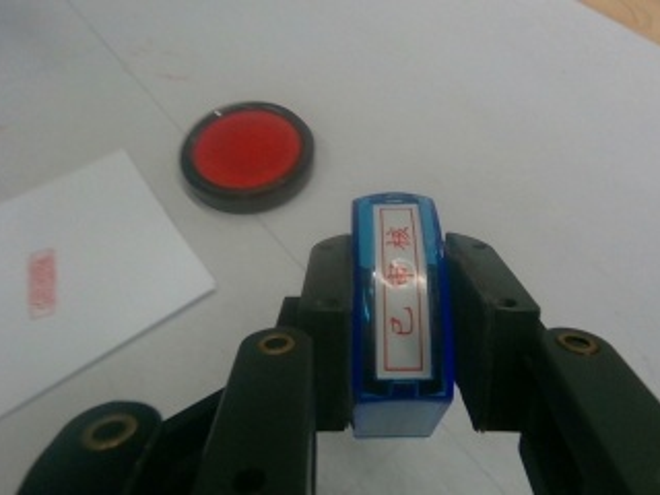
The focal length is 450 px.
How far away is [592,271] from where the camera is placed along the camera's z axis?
20.5cm

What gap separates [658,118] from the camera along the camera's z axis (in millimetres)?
258

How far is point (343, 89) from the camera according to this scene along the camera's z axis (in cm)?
27.8

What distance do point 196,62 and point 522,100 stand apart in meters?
0.21

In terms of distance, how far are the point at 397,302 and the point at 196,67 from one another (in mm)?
260

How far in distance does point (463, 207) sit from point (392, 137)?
0.197ft

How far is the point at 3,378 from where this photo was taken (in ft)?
0.61

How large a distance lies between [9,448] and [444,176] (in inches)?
8.77

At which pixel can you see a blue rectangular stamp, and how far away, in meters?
[401,310], 0.085 meters

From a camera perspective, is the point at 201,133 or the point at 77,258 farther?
the point at 201,133

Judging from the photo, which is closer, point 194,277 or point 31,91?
point 194,277

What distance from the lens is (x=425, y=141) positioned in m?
0.25

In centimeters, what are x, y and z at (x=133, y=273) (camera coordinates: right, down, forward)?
(-9.0, 1.2, 21.1)

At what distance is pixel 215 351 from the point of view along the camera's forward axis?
19.1 cm

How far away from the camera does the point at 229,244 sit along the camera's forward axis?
0.22 m

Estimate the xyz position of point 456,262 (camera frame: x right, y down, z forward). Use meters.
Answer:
(0.025, 0.003, 0.087)

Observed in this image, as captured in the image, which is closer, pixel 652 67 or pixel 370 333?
pixel 370 333

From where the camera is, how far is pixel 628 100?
26.7 cm
